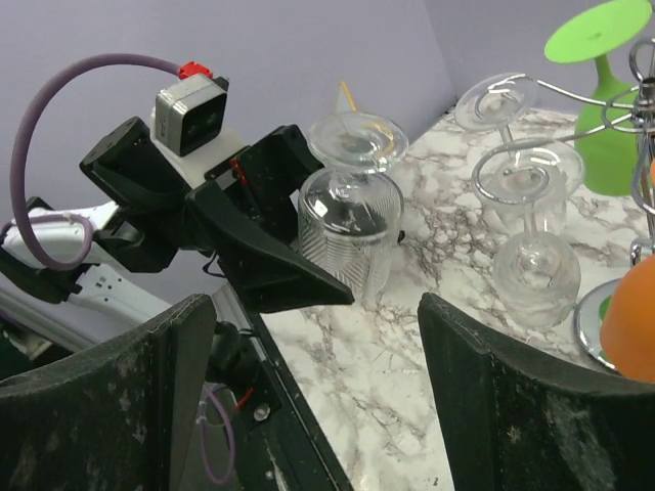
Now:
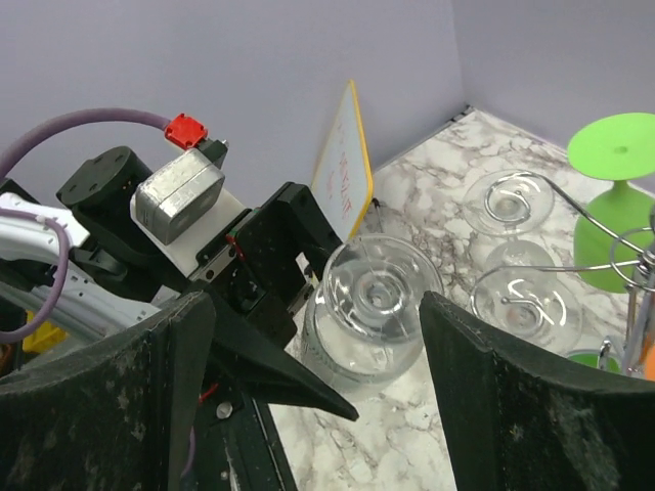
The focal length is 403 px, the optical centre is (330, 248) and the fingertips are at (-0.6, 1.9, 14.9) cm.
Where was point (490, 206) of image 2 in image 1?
[480, 109]
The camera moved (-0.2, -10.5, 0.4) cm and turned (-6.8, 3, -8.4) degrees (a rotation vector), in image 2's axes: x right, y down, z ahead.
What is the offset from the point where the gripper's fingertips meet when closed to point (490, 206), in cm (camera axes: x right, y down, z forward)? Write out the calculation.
Same point in image 1: (480, 109)
Lens distortion: small
Without the rotation = (480, 109) rotated by (6.8, -3, 8.4) degrees = (485, 80)
Disparity in y = 80 − 206 = -126 px
Pixels from centre = 80 − 248 = -168 px
Depth = (focal length × move down − pixels from centre × move ahead) / disparity = (403 × (-10.5) − (-168) × 0.4) / (-126) = (-4231.5 − (-67.2)) / (-126) = -4164.3 / (-126) = 33.1 cm
Right of the camera = (x − centre x) × depth / focal length = (490 − 330) × 33.1 / 403 = 13.1 cm
Down from the camera = (y − centre y) × depth / focal length = (206 − 248) × 33.1 / 403 = -3.4 cm
Offset = (right, down, depth) − fingertips = (13.1, -3.4, 33.1) − (-0.6, 1.9, 14.9) = (13.7, -5.3, 18.2) cm
Between the fingers? no
